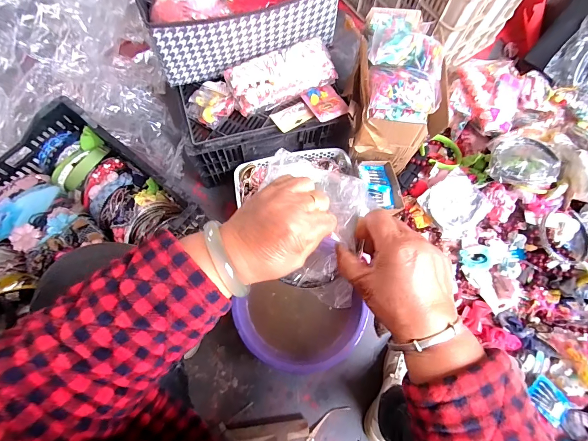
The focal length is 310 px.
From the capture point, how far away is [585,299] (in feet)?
2.492

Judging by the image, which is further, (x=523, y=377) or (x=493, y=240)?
(x=493, y=240)

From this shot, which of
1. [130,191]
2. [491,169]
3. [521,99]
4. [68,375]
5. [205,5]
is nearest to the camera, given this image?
[68,375]

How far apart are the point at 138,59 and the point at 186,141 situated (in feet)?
1.640

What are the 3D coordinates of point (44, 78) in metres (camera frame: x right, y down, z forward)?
(-0.671, -0.380, 0.835)

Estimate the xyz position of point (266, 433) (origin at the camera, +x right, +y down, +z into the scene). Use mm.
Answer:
(-60, 456, 664)

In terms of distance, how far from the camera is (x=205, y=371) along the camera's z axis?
28.12 inches

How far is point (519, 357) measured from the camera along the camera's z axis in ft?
2.262

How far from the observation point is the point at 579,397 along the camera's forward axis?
0.663 metres

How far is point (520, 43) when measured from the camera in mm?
1041

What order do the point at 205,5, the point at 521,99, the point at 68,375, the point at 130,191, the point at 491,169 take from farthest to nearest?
the point at 521,99, the point at 491,169, the point at 130,191, the point at 205,5, the point at 68,375

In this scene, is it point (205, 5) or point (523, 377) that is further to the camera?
point (523, 377)

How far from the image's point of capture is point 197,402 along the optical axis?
27.31 inches

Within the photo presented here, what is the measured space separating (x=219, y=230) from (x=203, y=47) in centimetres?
51.4

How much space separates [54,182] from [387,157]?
29.86 inches

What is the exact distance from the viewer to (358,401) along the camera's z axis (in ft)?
2.270

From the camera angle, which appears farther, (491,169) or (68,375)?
(491,169)

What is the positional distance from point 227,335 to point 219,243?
1.784 ft

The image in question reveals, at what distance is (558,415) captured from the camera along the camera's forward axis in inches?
25.64

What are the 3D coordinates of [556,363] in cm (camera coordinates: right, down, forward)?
(58.7, 32.1, 69.4)

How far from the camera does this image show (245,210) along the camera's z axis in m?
0.275

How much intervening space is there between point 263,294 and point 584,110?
1141 mm

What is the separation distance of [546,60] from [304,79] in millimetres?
809
